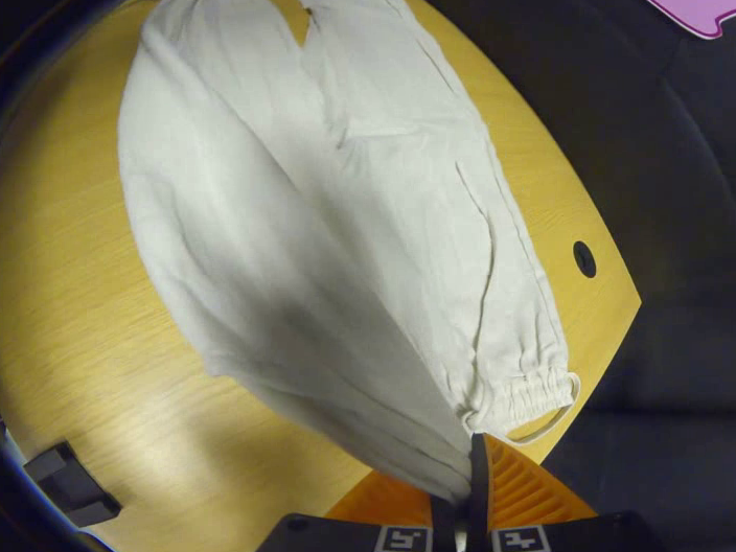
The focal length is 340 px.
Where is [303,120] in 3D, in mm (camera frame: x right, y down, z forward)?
(-66, -154, 266)

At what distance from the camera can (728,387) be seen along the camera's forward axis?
24.4 cm

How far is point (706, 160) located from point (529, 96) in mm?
329

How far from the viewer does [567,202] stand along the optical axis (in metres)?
0.416

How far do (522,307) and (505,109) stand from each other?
368 millimetres

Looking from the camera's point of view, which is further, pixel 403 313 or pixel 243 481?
pixel 403 313

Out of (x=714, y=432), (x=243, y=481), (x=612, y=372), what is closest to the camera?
(x=243, y=481)

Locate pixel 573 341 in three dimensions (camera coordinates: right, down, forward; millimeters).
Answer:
(233, 86, 324)

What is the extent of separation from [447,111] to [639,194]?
313mm

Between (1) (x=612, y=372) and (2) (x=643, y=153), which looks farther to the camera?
(1) (x=612, y=372)

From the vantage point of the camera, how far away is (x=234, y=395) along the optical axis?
18.9 centimetres

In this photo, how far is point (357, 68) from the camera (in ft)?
1.060

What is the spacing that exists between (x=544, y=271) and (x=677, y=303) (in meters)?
0.294

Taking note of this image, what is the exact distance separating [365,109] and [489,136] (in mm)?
179

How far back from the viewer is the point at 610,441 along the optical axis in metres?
0.370

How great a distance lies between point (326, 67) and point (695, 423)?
2.434ft

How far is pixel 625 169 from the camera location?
1.182 feet

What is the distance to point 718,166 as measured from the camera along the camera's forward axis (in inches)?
8.28

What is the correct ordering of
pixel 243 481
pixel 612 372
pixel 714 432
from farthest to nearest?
pixel 612 372 > pixel 714 432 > pixel 243 481

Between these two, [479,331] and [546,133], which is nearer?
[479,331]

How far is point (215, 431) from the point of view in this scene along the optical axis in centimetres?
17.7

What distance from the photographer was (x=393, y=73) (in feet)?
1.132

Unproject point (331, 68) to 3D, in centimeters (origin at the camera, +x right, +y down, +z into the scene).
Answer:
(-5.9, -25.9, 30.6)
